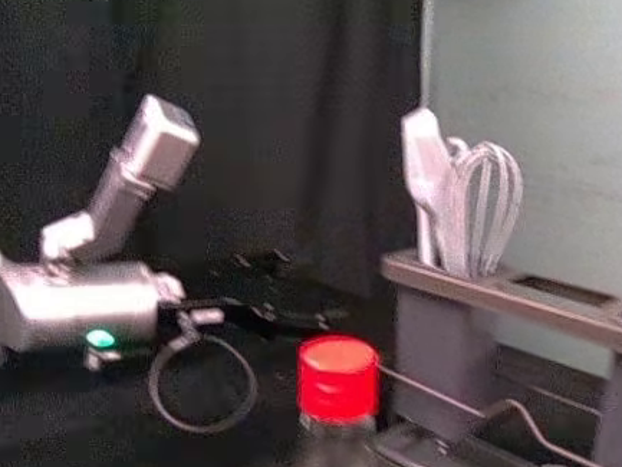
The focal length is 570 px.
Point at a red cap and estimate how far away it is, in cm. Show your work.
Position in the image: (338, 367)
Opposite edges: (299, 378), (377, 378)
Size in the image = 377 − 299 = 78 px
Actual size ≈ 2.9 cm
Distance from the camera = focal length × actual size ÷ size in the image = 570 × 2.9 ÷ 78 = 21.2 cm
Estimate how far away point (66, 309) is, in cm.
36.4
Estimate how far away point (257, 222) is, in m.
0.945
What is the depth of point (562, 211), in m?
0.898
